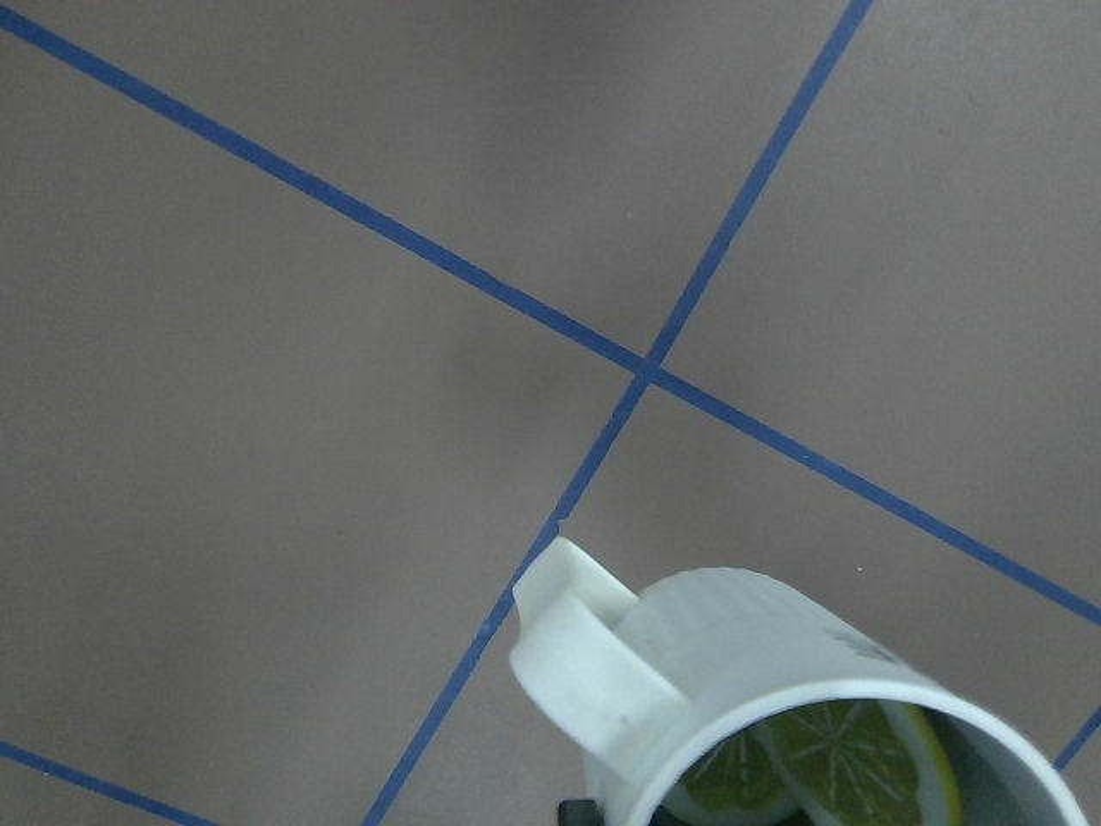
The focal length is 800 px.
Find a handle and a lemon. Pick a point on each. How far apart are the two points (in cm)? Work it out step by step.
Handle: at (582, 675), depth ≈ 14.0 cm
Lemon: at (862, 761), depth ≈ 16.4 cm
Offset in the image plane ≈ 6.4 cm
Depth offset = 16.4 - 14.0 = 2.4 cm
Straight-line distance = √(offset in the image plane² + depth offset²) = √(6.4² + 2.4²) = 6.8 cm
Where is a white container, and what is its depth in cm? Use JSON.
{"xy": [651, 675], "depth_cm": 13.9}
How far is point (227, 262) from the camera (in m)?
0.411
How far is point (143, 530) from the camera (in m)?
0.448
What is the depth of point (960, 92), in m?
0.408
